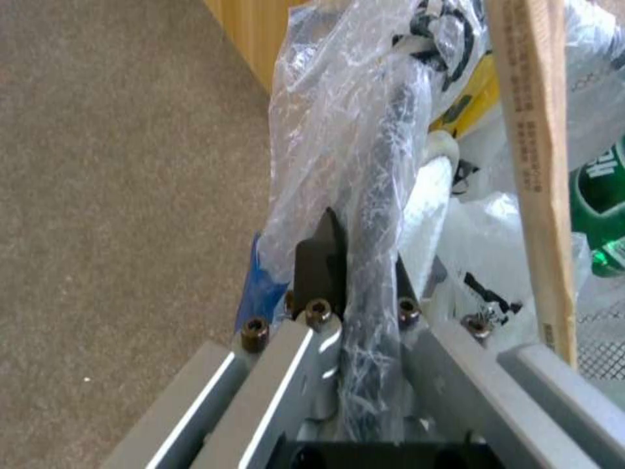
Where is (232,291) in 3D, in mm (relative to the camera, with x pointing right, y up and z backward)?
(-95, -49, -381)

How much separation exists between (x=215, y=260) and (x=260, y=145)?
143 millimetres

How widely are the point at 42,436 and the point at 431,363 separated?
1.281 feet

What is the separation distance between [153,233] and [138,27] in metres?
0.285

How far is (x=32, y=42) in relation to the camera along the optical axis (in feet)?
1.550

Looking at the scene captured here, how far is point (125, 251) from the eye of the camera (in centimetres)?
38.2

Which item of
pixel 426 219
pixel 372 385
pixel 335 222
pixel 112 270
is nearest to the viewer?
pixel 372 385

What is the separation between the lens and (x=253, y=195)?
0.427 m

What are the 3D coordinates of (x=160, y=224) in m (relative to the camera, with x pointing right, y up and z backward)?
(-0.190, 0.011, -0.398)

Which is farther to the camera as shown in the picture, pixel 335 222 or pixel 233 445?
pixel 335 222

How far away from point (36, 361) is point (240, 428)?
388 mm

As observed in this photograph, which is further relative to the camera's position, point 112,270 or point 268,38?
point 268,38

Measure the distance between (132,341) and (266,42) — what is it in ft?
1.073

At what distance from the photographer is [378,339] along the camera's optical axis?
0.315 ft

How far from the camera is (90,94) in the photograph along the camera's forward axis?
0.452 m

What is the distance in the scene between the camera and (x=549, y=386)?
73 mm

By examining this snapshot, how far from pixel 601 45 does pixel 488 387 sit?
144 millimetres

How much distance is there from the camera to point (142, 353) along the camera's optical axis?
1.136ft

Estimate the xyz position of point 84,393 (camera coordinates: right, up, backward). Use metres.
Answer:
(-0.235, -0.122, -0.326)

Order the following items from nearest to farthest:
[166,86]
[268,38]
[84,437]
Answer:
[84,437], [268,38], [166,86]

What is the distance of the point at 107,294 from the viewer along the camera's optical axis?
1.189 feet

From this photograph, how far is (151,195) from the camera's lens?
411mm

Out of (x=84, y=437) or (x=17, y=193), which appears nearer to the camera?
(x=84, y=437)
